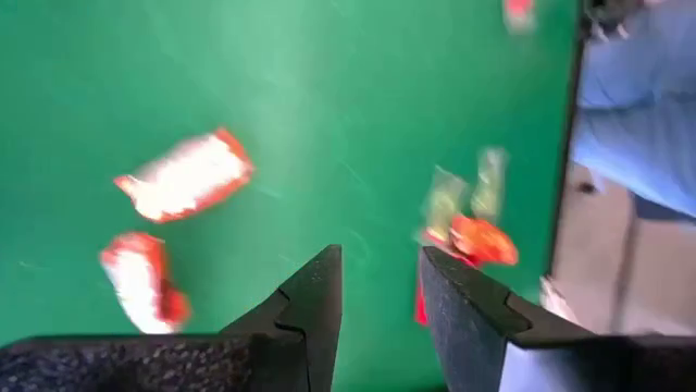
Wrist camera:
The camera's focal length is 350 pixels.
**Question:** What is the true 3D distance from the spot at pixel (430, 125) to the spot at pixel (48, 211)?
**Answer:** About 297 mm

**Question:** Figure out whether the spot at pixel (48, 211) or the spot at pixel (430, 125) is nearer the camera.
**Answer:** The spot at pixel (48, 211)

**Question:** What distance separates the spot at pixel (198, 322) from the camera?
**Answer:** About 270 mm

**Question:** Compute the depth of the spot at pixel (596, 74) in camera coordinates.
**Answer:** About 400 mm

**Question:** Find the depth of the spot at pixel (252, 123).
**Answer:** About 266 mm

